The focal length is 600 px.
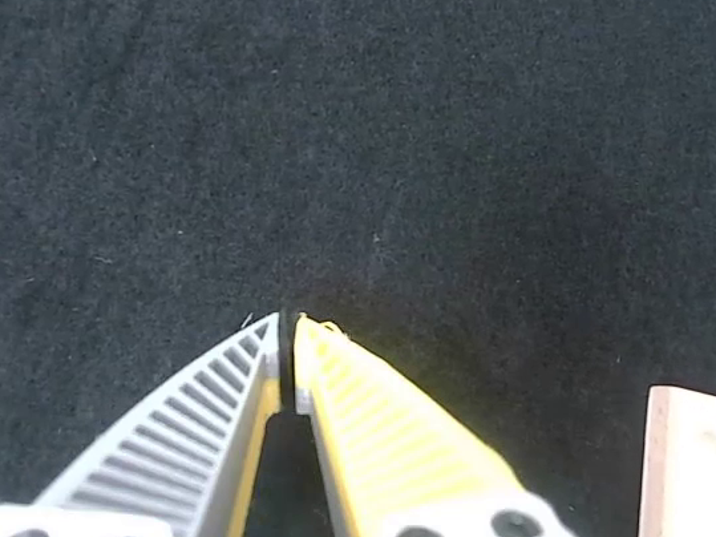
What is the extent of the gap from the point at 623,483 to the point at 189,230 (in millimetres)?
134

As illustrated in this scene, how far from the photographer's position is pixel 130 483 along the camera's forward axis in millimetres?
85

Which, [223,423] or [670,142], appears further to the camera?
[670,142]

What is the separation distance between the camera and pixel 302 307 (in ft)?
0.520

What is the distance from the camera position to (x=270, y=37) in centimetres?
17.1

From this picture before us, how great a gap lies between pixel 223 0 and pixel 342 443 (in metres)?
0.131

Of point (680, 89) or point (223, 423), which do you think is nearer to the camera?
point (223, 423)

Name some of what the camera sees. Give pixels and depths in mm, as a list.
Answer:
- tray (707, 460): 170 mm

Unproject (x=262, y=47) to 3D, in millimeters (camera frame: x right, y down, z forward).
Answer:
(-27, -63, 170)

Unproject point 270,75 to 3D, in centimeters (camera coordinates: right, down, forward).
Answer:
(-2.5, -5.5, 16.9)

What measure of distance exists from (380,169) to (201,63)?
0.058 m

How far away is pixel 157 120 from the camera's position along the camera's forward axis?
0.521 feet

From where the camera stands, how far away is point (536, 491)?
0.539ft

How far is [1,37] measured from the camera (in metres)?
0.152

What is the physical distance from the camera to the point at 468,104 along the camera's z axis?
0.181 meters

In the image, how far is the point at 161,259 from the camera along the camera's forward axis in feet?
0.501

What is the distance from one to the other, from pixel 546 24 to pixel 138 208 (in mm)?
137

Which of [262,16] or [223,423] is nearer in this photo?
[223,423]
